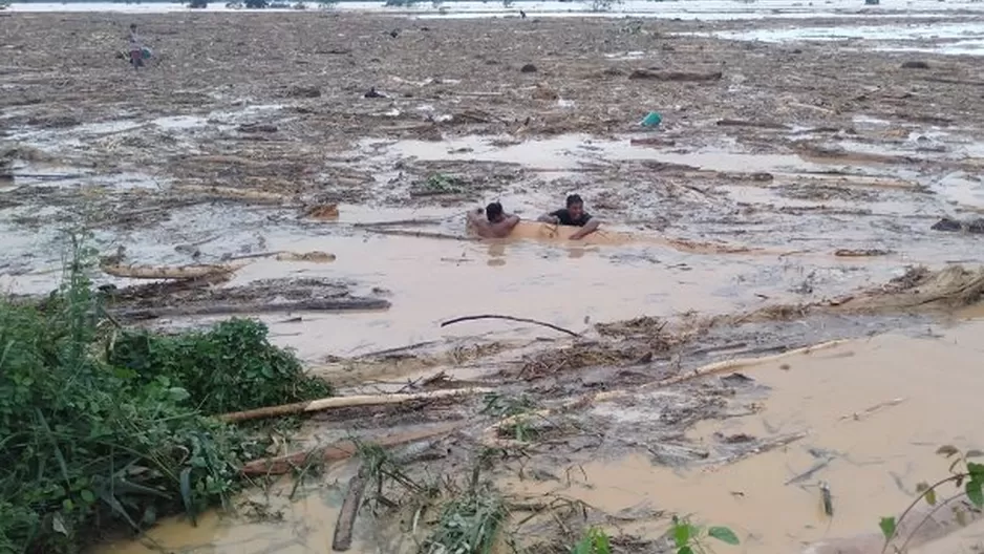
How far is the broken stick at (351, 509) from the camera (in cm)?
439.5
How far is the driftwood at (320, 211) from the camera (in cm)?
1021.1
